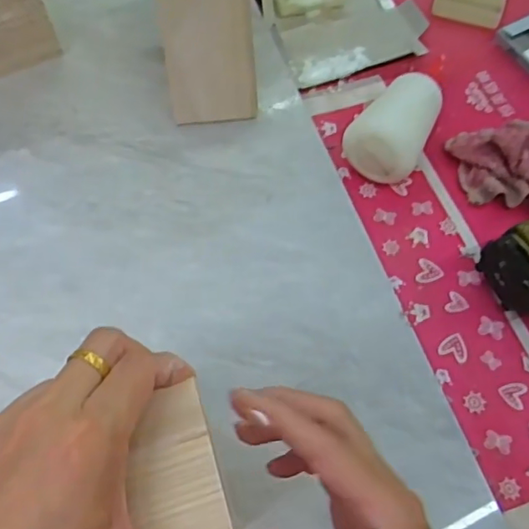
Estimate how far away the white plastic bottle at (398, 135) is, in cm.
50.9
